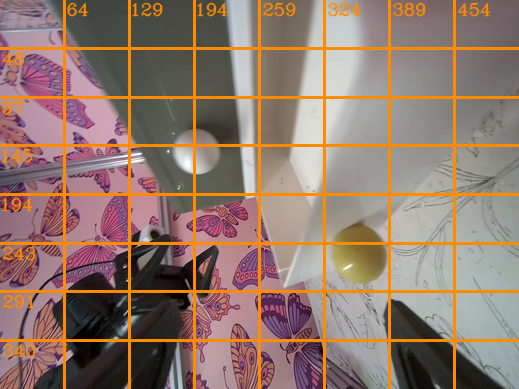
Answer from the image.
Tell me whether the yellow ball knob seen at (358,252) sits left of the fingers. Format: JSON {"estimate": false}
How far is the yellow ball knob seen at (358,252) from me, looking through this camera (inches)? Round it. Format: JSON {"estimate_in": 4}
